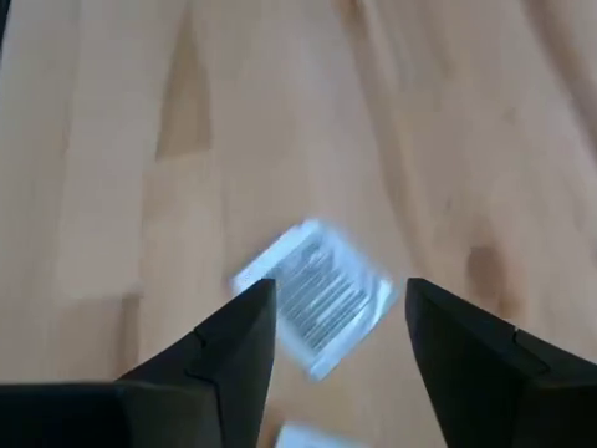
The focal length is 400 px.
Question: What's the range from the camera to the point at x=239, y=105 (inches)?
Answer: 8.6 inches

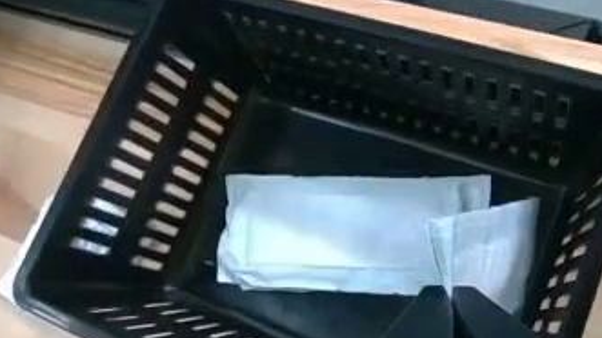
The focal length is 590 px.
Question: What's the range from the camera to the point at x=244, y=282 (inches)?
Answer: 8.1 inches

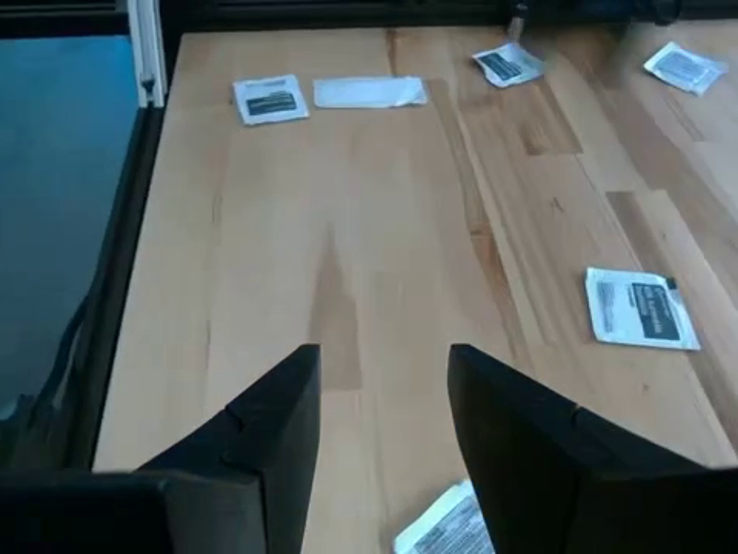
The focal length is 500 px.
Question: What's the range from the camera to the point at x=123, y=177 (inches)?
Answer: 13.2 inches

